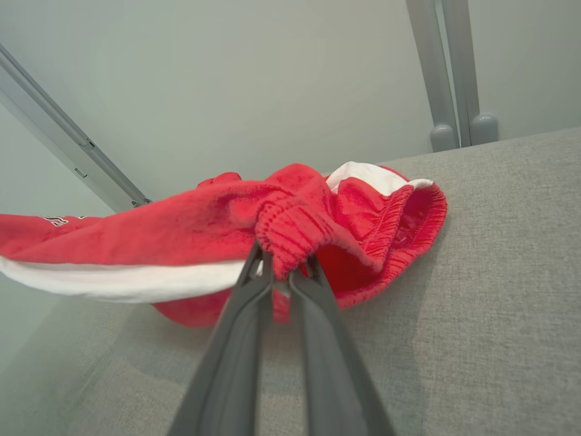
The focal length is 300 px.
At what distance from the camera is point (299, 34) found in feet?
1.68

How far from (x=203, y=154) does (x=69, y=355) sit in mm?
577

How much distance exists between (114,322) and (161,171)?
0.66m

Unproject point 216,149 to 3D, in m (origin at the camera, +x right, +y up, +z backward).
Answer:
(-0.190, 0.177, -0.770)

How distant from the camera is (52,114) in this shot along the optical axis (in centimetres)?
82.0

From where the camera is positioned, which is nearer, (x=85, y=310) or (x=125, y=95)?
(x=85, y=310)

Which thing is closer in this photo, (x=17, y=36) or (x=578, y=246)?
(x=578, y=246)

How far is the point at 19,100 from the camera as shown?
0.74m

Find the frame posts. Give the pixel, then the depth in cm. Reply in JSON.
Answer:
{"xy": [457, 66], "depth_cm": 47.5}

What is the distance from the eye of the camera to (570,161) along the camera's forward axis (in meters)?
0.23

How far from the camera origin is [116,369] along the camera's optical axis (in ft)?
0.90

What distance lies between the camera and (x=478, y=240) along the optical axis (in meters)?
0.21

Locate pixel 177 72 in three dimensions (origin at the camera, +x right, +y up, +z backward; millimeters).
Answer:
(-248, 321, -643)

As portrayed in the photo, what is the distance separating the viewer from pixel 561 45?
41.0cm

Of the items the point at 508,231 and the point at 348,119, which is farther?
the point at 348,119

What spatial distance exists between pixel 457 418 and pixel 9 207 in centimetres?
95.7

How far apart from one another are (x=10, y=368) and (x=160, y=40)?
2.082 feet

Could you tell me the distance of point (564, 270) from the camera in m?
0.17
